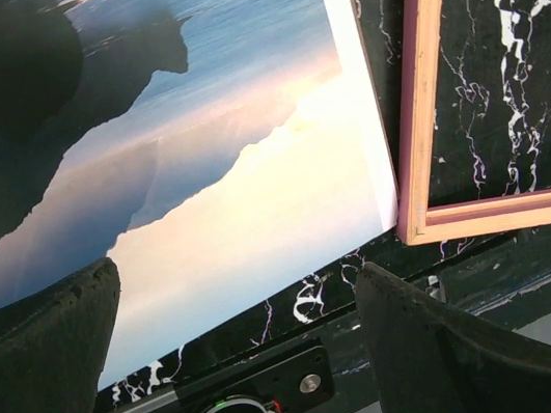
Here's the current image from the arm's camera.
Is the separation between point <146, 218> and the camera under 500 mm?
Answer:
Yes
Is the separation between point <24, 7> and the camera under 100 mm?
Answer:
No
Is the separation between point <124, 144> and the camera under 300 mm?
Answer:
Yes
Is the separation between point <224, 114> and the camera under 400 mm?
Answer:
Yes
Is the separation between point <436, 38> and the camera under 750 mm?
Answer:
Yes
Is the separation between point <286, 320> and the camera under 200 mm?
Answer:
No
